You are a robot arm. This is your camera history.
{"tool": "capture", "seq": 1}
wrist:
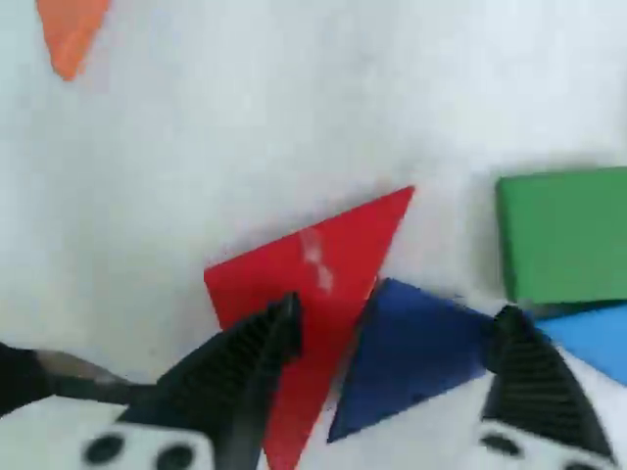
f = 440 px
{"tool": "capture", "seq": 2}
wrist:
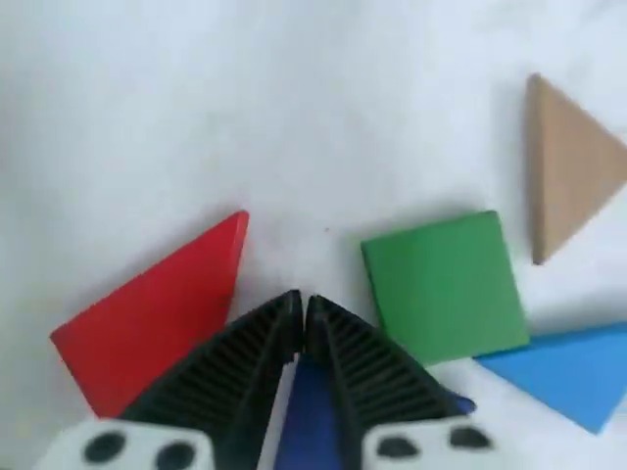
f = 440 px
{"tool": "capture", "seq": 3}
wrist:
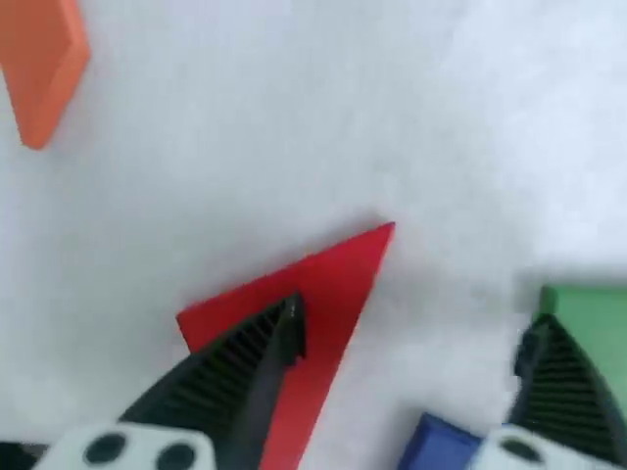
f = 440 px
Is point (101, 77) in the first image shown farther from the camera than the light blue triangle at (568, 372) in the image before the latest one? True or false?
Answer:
true
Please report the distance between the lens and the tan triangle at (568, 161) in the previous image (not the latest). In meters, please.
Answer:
approximately 0.127 meters
